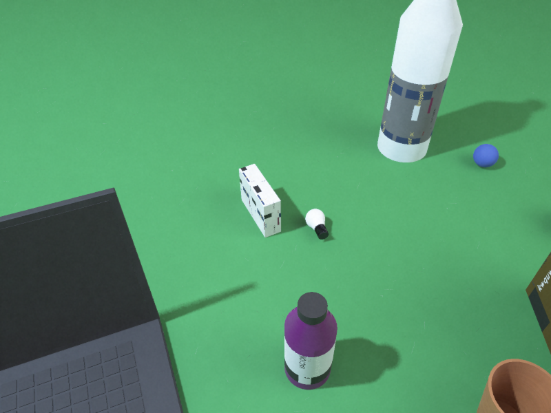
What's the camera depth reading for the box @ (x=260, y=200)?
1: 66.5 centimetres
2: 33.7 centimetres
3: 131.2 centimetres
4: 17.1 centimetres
1

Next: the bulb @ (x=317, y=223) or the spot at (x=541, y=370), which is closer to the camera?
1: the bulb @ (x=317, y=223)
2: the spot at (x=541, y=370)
2

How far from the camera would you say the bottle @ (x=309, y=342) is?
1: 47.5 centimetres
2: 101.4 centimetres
1

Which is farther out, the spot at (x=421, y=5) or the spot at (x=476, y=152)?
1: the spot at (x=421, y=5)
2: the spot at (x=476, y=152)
2

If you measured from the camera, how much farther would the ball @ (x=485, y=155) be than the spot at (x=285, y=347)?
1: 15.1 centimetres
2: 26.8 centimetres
2

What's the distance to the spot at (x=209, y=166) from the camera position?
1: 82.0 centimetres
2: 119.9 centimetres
1

